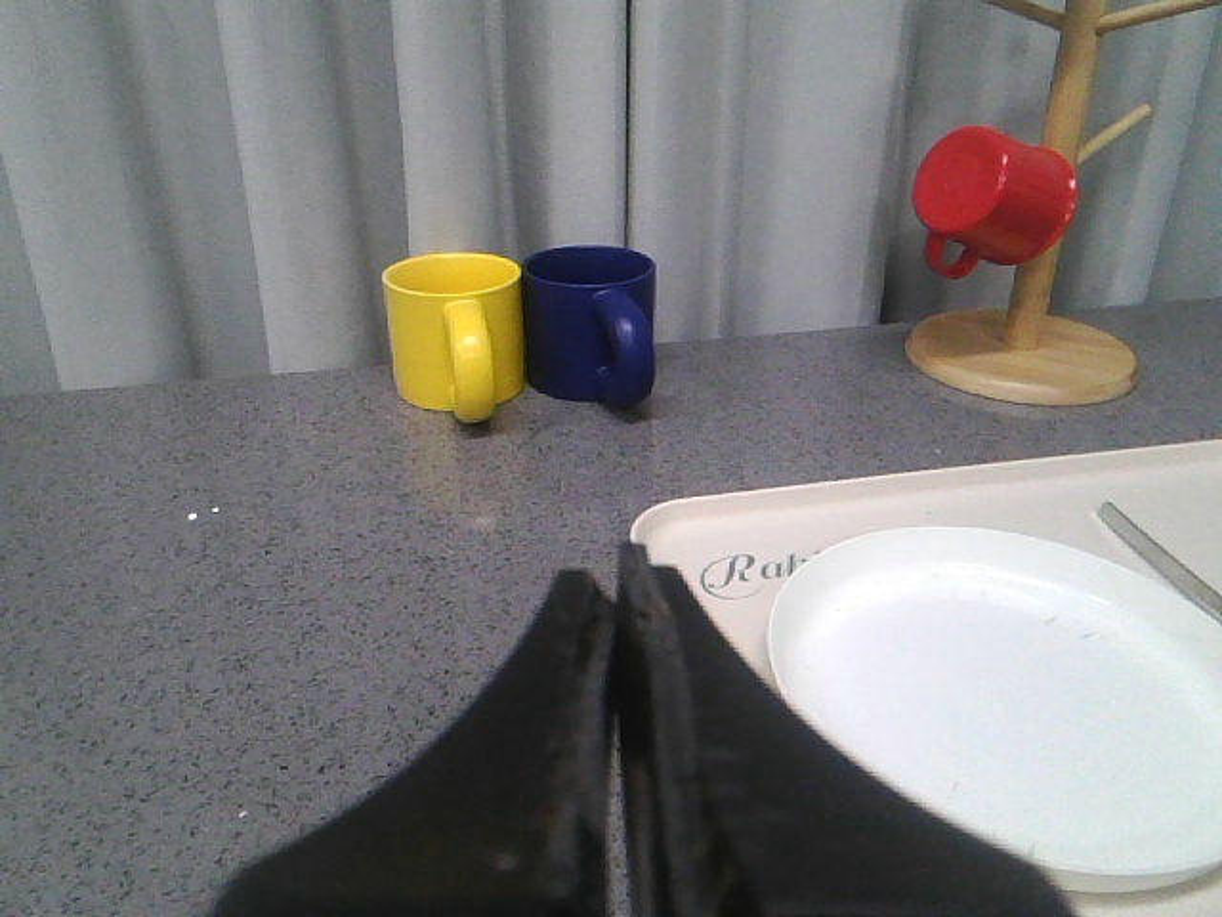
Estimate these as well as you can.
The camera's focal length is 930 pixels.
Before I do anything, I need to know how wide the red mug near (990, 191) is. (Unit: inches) 3.6 inches
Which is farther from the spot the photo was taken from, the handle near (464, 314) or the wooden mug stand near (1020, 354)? the wooden mug stand
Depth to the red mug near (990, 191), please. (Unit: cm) 53.6 centimetres
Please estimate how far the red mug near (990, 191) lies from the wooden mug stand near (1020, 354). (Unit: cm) 15.5 centimetres
